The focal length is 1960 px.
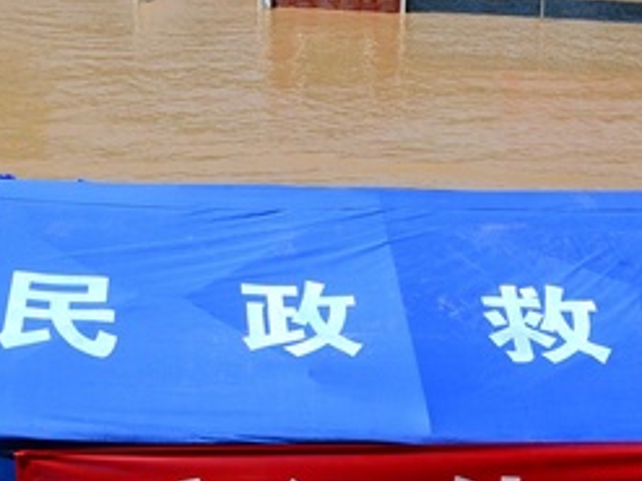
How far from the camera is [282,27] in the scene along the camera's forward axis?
108ft

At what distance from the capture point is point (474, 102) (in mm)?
26560

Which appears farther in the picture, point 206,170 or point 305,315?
point 206,170

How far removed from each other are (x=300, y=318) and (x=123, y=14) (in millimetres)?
27542

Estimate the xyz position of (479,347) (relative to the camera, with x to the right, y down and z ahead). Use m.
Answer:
(0.55, 0.37, 6.80)

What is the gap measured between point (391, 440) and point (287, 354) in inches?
21.7

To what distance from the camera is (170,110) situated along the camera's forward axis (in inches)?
998

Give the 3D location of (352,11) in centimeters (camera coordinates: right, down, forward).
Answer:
(55, -404, 3462)

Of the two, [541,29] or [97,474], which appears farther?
[541,29]

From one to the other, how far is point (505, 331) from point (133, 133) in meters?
17.3

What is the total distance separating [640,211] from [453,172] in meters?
14.5

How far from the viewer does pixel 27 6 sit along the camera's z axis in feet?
114

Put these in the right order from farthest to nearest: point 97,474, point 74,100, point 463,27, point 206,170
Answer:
point 463,27
point 74,100
point 206,170
point 97,474

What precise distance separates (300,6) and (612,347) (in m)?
28.4

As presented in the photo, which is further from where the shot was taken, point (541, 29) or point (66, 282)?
point (541, 29)

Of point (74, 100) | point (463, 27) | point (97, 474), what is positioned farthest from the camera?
point (463, 27)

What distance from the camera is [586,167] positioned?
22.8m

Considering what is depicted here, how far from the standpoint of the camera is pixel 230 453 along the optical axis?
6.29m

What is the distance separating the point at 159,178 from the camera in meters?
21.2

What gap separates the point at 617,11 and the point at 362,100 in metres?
11.2

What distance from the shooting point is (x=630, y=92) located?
91.7 feet

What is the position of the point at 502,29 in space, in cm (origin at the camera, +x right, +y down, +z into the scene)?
(310, -359, 3346)

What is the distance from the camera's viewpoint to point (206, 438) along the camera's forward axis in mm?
6275
